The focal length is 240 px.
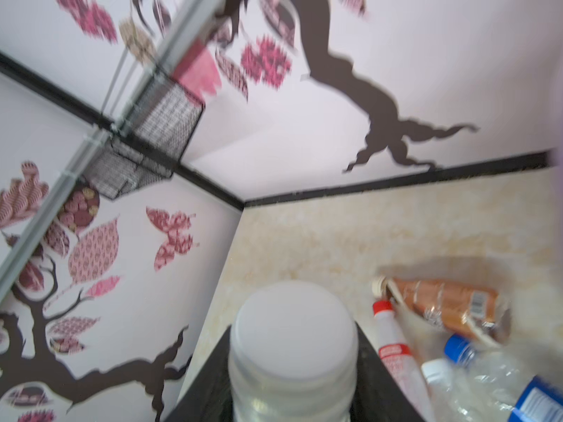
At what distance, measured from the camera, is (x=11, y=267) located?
0.51 meters

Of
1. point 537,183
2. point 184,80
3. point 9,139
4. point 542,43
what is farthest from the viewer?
point 9,139

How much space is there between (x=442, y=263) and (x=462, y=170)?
0.16 m

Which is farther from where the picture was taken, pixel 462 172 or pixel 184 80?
pixel 184 80

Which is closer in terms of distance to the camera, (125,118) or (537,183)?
(537,183)

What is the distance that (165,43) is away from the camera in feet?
1.10

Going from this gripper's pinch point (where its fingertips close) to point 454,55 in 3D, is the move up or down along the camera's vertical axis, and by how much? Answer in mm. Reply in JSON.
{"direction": "up", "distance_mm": 229}

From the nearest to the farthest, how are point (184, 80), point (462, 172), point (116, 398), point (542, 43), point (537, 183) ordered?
point (542, 43)
point (537, 183)
point (462, 172)
point (184, 80)
point (116, 398)

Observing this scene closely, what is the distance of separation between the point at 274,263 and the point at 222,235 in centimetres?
30.8

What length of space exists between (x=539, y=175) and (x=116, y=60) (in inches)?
27.83

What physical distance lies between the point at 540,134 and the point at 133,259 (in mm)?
884

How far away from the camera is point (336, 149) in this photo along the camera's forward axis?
496 mm

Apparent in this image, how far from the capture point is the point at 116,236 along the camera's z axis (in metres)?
0.65

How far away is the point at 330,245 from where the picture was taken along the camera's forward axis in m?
0.52

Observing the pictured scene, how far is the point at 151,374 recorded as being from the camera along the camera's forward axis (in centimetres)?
69.3

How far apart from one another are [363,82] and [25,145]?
0.72 m

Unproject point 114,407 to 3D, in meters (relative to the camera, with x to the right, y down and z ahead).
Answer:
(-0.419, 0.462, 0.636)

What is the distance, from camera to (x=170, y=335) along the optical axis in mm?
730

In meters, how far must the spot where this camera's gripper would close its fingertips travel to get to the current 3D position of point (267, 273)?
0.54

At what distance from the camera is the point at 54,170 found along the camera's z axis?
0.57m

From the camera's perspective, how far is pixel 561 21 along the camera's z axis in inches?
8.84

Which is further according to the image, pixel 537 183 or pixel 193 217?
pixel 193 217

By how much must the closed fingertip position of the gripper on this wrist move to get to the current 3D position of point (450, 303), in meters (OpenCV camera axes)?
(0.200, 0.056, 0.182)

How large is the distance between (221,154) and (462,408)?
63.7 cm

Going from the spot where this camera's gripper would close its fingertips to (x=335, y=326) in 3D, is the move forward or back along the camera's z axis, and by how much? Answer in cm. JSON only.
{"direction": "back", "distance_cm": 2.6}

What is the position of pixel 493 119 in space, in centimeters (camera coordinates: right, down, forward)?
(31.2, -12.7, 33.0)

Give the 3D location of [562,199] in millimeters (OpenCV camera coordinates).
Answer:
(358, -14, 286)
